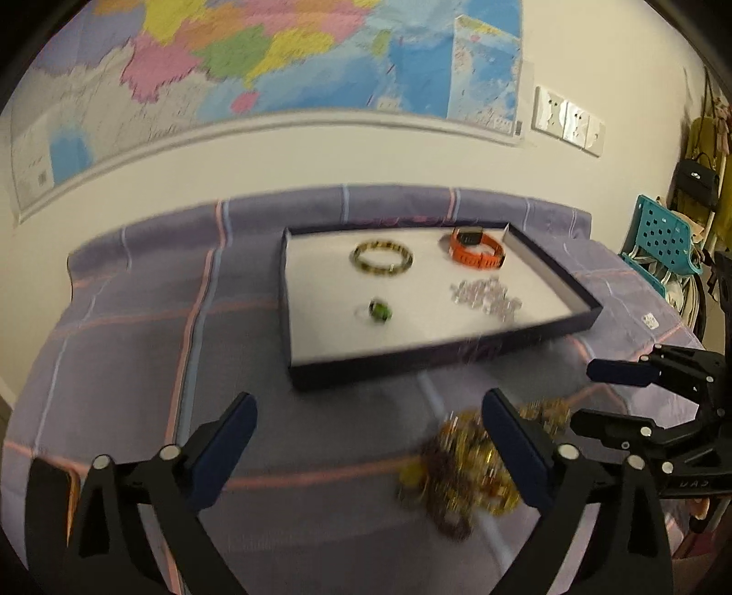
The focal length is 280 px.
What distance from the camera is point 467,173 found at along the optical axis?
392 millimetres

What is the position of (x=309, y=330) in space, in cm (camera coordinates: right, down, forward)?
(-4.5, 1.1, 21.3)

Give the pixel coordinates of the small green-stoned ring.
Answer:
(380,311)

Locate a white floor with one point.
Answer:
(293, 293)

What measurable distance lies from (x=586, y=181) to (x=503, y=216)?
294 mm

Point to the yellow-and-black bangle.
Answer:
[382, 259]

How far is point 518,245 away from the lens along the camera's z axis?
0.333 meters

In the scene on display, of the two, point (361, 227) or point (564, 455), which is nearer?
point (564, 455)

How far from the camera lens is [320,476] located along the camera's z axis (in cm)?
13.2

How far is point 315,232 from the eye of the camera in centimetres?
29.6

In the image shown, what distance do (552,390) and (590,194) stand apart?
0.602 meters

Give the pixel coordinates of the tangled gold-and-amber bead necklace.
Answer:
(462, 472)

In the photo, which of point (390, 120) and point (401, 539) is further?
point (390, 120)

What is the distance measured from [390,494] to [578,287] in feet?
0.923

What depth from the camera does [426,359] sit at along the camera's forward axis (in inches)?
7.01

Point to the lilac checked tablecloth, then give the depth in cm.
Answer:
[137,321], 20.2 cm

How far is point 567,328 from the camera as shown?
0.685 ft

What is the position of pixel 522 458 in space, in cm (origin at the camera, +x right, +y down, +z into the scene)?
(5.0, 4.5, 7.1)

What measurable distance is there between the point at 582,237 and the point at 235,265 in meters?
0.706

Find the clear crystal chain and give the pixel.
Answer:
(487, 300)

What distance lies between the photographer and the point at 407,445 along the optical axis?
0.490 ft

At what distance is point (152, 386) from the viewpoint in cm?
15.8

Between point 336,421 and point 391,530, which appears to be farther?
point 336,421
